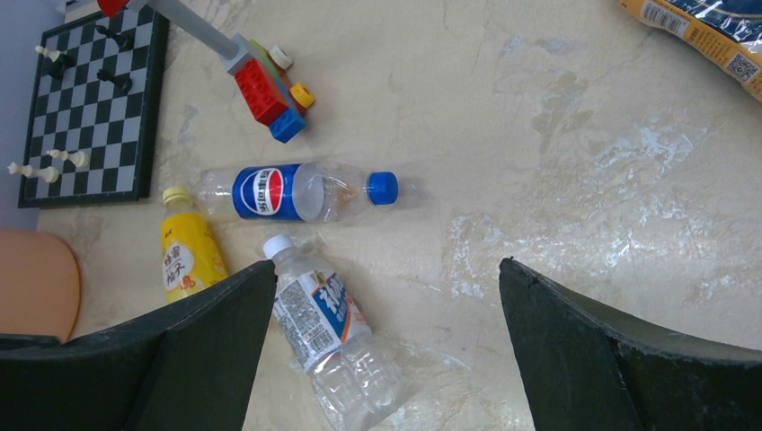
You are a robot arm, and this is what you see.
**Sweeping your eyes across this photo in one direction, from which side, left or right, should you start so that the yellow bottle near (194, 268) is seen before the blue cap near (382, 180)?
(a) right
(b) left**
b

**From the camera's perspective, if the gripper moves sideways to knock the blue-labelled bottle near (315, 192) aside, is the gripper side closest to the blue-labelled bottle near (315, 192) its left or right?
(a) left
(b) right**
a

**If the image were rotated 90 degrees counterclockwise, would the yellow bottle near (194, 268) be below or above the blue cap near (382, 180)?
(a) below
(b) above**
a

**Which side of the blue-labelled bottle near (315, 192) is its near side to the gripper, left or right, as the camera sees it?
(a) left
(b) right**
b

